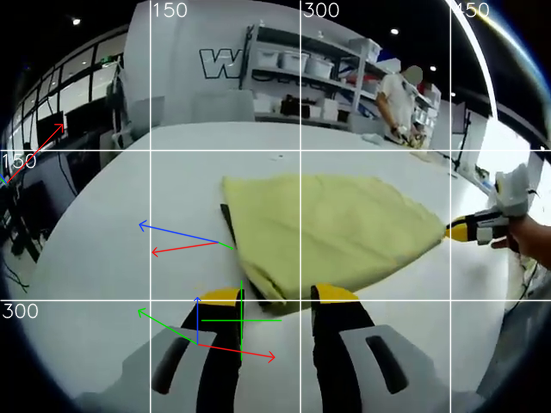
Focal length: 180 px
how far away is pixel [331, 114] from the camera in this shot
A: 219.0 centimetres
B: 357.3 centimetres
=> A
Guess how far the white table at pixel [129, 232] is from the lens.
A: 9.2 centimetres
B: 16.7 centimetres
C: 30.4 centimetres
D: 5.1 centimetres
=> B
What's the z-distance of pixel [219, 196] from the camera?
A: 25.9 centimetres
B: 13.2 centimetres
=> A
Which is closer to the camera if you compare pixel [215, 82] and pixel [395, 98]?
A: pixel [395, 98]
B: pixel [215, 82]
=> A
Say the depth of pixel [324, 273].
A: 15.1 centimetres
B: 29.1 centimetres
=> A
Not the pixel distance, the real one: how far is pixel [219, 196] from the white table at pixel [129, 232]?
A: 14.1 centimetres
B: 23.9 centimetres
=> A
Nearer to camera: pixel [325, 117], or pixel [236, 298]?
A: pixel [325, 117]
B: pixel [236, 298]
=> B
